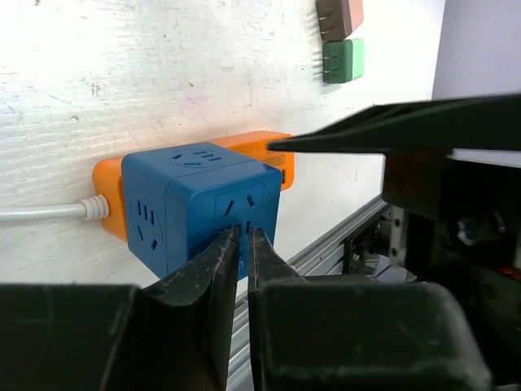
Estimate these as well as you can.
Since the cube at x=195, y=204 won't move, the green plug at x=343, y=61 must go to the left in the image to meet it.
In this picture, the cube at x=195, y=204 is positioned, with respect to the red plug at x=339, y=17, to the left.
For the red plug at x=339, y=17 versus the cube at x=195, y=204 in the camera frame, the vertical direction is up.
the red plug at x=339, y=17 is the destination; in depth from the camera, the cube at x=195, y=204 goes farther
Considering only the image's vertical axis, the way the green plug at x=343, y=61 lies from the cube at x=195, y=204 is up.
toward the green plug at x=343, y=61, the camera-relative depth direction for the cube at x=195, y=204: farther
